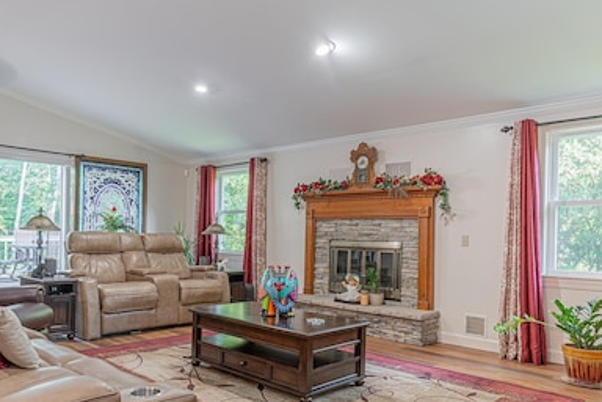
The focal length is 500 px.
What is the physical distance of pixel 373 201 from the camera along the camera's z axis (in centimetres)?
576

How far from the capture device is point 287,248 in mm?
6662

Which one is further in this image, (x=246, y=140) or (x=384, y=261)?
(x=246, y=140)

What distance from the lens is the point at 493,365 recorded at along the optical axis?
4397 mm

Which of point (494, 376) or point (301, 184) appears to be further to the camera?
point (301, 184)

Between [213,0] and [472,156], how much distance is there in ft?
9.70

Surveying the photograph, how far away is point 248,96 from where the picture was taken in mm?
5372

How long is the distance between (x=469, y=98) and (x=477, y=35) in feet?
3.42

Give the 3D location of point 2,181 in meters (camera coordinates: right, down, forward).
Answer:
(-3.79, -0.25, 5.93)

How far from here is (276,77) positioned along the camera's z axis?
4.87m

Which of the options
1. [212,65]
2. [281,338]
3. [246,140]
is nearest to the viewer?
[281,338]

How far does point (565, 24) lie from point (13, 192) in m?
6.03

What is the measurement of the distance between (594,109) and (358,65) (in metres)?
2.03

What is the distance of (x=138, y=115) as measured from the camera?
6285mm

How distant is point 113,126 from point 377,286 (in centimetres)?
421

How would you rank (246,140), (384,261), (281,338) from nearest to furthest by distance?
1. (281,338)
2. (384,261)
3. (246,140)

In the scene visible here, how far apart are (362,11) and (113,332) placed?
12.2ft

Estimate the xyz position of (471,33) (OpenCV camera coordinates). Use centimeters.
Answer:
(120, -119, 387)

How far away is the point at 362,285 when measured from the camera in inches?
227

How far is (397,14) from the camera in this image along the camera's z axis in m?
3.70

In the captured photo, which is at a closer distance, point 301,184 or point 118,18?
point 118,18

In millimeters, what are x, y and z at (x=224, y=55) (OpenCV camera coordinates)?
(-708, -1306, 4564)

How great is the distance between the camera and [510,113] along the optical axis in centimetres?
501
